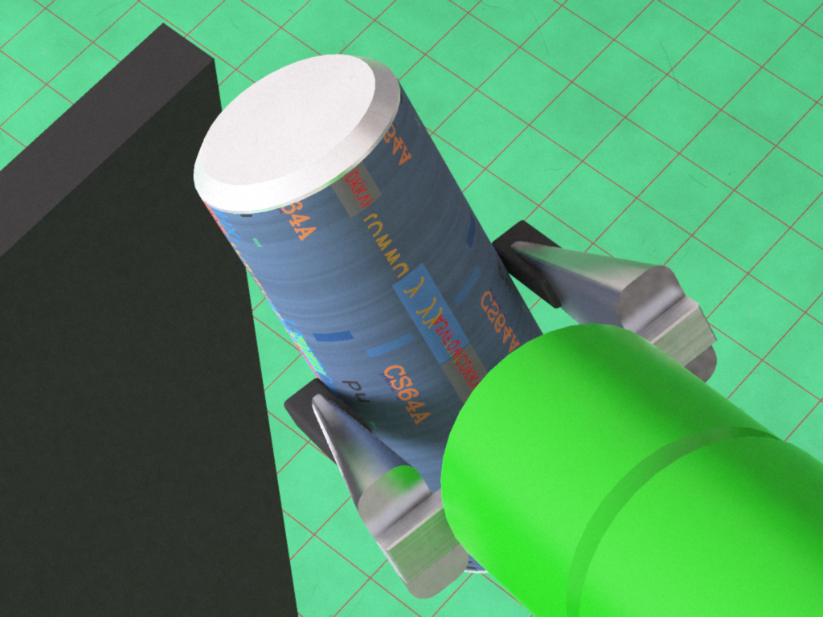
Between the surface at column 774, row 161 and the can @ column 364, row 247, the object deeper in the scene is the surface at column 774, row 161.
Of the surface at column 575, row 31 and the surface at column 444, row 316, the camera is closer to the surface at column 444, row 316.
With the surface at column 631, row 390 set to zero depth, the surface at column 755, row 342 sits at 117.1 cm.
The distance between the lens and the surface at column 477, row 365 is 64.9 cm.
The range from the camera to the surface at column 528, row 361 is 58.6 cm.
